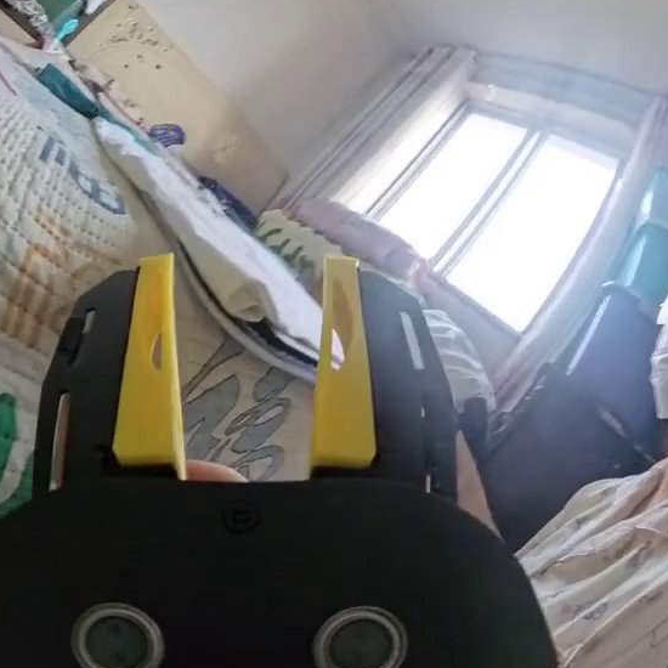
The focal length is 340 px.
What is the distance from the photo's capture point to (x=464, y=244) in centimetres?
247.6

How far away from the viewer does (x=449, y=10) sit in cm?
213.2

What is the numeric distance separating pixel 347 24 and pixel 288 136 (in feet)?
4.353

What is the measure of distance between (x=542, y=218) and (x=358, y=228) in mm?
1468

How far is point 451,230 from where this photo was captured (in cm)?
257.5

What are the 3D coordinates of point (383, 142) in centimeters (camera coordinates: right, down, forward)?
(48.0, -156.3, 257.6)

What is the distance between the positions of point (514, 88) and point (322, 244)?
2.445 metres

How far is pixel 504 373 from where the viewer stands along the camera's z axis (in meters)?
1.720

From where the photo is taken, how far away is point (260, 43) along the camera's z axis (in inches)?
83.37

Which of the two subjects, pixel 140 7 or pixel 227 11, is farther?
pixel 227 11

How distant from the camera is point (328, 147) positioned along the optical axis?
9.443 feet

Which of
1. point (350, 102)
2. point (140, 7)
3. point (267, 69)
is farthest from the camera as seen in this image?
point (350, 102)

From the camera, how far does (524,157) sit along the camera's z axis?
237.6 cm

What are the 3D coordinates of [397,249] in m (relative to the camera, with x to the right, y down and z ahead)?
(0.340, -0.422, 1.735)

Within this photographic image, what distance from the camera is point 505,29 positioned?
202.9 centimetres

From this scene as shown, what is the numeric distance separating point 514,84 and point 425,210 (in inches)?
58.73

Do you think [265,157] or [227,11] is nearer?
[227,11]

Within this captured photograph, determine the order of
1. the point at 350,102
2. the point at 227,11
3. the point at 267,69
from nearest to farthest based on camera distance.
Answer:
the point at 227,11 < the point at 267,69 < the point at 350,102

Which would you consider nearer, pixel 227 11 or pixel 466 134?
pixel 227 11

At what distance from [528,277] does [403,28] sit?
283.9cm

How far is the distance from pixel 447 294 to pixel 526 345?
63.0 centimetres

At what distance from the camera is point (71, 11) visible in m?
0.980

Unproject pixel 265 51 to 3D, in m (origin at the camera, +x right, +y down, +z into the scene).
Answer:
(-0.481, -2.391, 2.197)
